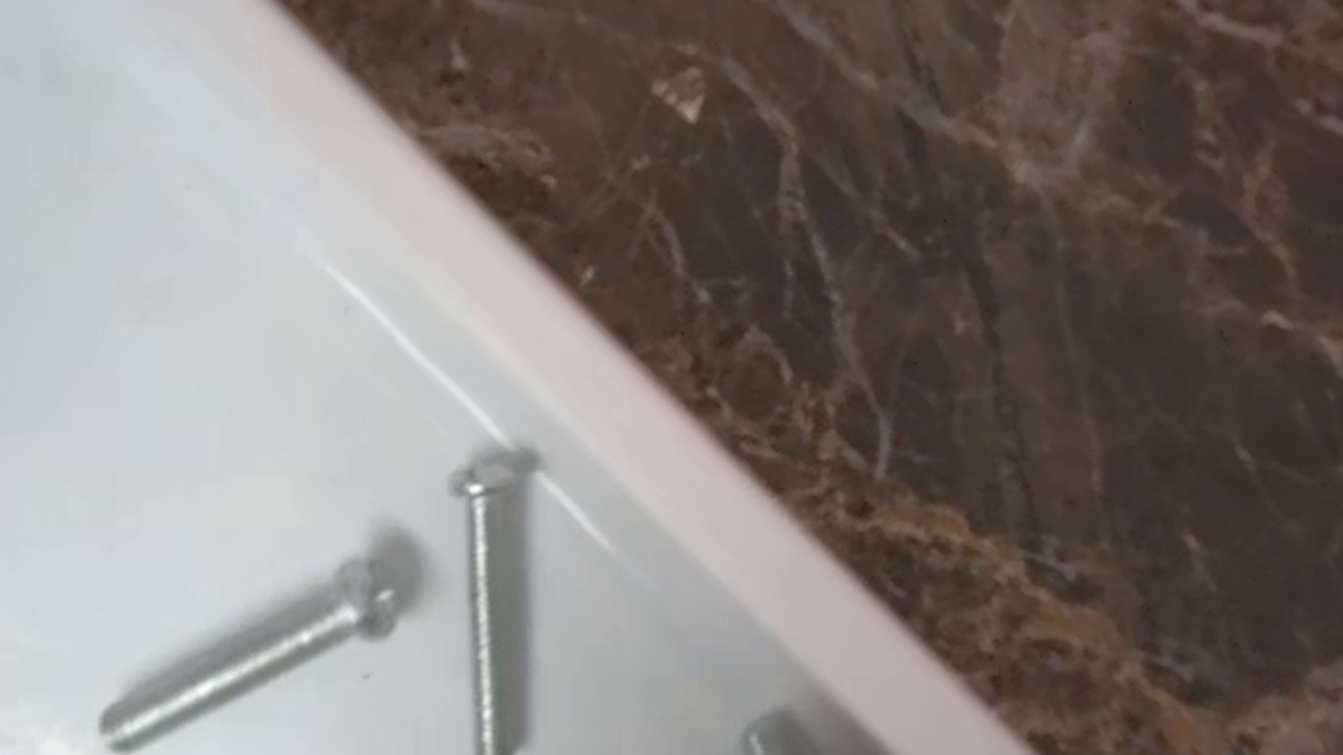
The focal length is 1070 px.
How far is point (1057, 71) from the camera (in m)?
0.136
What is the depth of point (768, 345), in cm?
13.2
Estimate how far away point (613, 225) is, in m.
0.131
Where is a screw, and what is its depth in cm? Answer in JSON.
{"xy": [337, 615], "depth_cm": 12.2}
